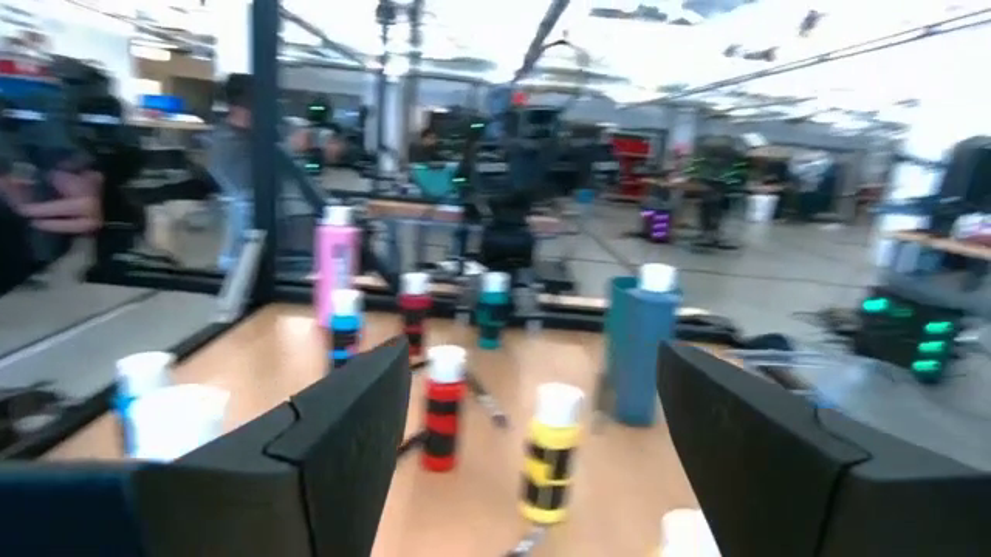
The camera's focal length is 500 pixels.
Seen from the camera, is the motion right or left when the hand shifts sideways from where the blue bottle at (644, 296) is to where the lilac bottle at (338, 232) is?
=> Left
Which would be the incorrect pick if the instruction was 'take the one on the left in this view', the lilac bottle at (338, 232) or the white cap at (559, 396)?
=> The white cap
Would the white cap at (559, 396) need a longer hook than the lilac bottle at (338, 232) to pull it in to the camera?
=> No
